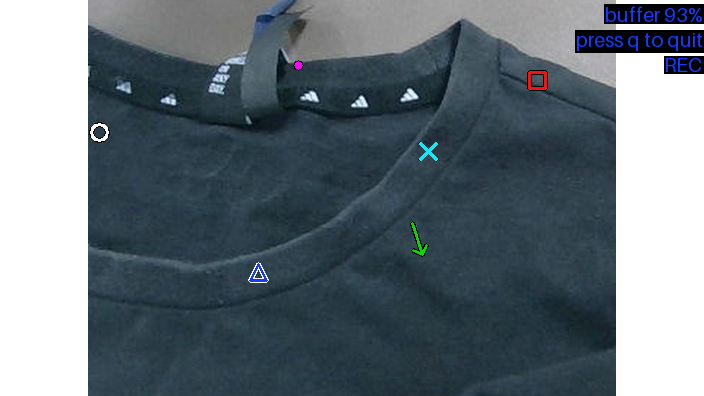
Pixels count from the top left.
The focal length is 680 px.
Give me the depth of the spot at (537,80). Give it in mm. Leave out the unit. 246
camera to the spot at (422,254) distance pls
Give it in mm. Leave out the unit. 232
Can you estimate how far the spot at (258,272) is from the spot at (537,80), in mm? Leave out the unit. 122
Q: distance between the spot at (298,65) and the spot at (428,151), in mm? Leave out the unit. 61
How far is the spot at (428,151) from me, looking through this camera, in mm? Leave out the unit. 243
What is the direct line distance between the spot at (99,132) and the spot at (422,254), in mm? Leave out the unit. 134
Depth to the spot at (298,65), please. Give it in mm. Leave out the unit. 258
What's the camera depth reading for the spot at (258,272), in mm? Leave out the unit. 232
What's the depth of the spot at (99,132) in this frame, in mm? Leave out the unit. 263
